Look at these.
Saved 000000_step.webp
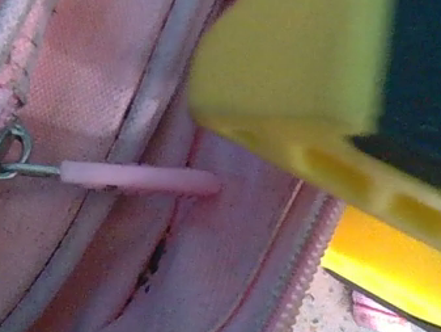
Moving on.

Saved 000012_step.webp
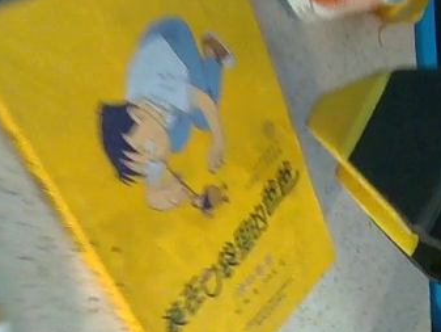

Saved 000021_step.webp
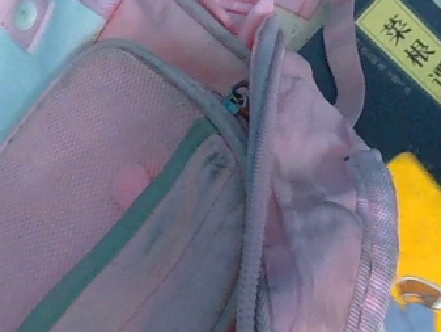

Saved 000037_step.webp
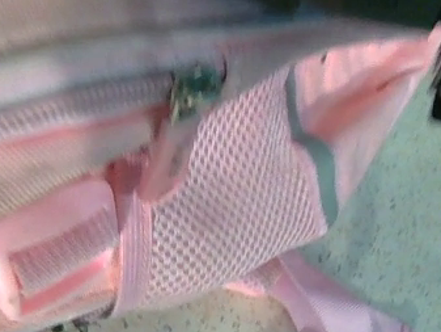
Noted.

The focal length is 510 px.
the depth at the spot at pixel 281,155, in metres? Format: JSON {"value_m": 0.178}
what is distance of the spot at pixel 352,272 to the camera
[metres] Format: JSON {"value_m": 0.319}
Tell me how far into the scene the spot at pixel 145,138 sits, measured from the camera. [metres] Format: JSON {"value_m": 0.121}
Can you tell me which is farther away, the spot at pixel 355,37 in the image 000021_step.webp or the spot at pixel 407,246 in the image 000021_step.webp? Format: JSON {"value": "spot at pixel 355,37 in the image 000021_step.webp"}
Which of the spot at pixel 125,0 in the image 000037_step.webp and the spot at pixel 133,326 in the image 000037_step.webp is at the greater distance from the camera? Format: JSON {"value": "spot at pixel 133,326 in the image 000037_step.webp"}
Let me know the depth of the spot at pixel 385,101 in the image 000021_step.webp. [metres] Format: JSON {"value_m": 0.347}
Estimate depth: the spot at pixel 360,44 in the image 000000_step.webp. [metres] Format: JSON {"value_m": 0.050}
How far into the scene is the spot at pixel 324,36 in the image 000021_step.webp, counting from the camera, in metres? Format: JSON {"value_m": 0.364}
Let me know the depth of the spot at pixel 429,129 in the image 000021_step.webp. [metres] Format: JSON {"value_m": 0.340}
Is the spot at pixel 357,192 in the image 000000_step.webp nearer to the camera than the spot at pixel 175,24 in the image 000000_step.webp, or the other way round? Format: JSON {"value": "spot at pixel 357,192 in the image 000000_step.webp"}
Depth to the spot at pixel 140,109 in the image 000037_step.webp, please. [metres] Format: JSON {"value_m": 0.110}
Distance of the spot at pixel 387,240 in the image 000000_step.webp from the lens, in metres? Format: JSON {"value_m": 0.110}
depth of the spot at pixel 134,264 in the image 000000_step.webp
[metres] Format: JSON {"value_m": 0.097}
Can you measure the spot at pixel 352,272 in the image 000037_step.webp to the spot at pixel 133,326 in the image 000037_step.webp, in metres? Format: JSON {"value_m": 0.152}
